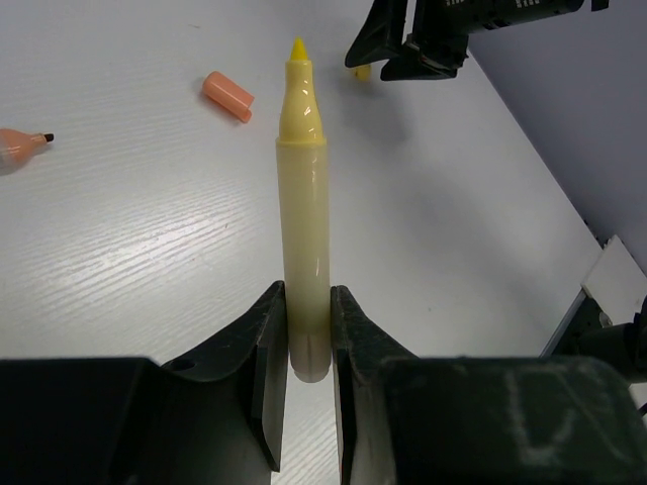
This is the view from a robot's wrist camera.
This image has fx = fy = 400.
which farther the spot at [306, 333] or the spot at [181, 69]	spot at [181, 69]
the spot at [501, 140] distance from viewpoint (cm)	57.4
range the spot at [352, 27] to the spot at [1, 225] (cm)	42.6
